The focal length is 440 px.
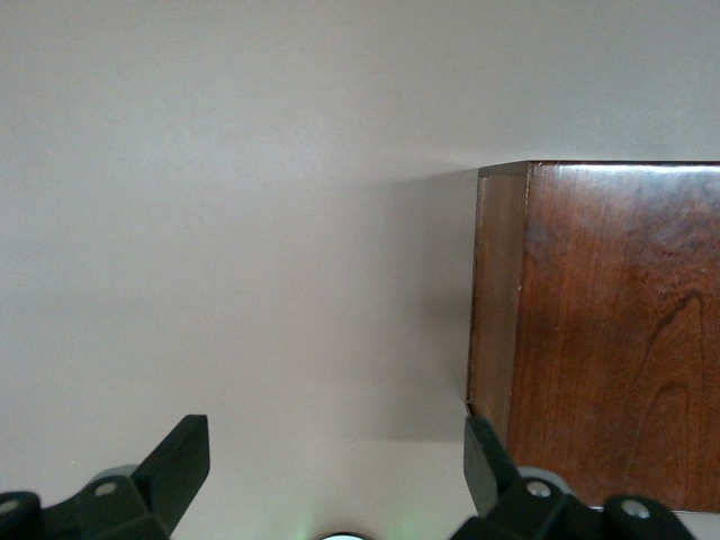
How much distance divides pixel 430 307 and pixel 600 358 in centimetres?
25.5

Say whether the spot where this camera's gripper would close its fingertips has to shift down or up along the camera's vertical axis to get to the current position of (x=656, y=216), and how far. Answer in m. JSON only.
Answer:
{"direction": "up", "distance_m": 0.113}

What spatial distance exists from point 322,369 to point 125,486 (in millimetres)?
552

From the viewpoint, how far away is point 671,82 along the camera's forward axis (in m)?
0.549

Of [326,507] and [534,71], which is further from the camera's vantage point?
[326,507]

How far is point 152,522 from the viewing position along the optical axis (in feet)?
0.278

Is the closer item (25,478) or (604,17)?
(604,17)

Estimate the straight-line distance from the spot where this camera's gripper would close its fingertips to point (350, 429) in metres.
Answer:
0.538

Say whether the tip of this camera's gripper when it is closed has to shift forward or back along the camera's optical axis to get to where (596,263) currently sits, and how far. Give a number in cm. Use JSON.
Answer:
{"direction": "forward", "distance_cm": 22.5}

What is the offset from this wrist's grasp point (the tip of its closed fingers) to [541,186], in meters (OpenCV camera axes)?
(0.166, -0.140, 0.214)

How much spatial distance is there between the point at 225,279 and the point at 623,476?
21.22 inches

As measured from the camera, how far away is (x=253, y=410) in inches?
26.53

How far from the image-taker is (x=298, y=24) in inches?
21.93

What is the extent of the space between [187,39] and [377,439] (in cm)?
62.6

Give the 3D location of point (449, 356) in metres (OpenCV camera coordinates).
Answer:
(0.126, 0.119, 0.639)

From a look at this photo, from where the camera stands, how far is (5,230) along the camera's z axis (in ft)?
2.077

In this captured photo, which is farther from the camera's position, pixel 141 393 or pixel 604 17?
pixel 141 393

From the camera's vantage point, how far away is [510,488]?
11.2 cm

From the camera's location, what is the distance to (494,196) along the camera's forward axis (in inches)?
19.57

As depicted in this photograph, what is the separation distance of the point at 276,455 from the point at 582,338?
19.65 inches

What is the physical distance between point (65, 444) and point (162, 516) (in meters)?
0.793

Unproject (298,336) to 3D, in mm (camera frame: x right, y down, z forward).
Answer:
(-96, 92, 645)

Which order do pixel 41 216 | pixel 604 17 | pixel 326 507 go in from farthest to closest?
pixel 326 507, pixel 41 216, pixel 604 17

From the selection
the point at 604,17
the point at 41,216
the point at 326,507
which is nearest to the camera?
the point at 604,17

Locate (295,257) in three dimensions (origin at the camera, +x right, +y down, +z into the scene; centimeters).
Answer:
(-9.7, -2.5, 62.1)

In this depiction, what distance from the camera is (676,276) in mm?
388

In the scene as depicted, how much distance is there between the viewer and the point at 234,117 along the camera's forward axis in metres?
0.586
